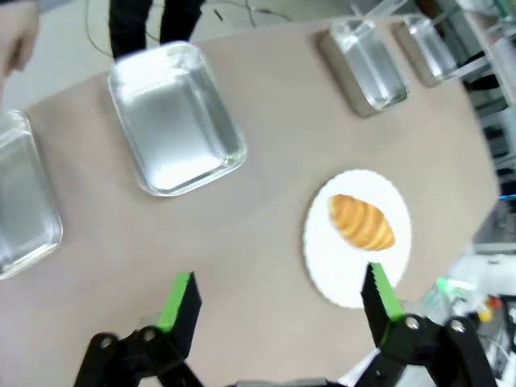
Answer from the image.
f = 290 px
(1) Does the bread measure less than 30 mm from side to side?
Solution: no
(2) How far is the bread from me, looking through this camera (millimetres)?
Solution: I'd estimate 414 mm.
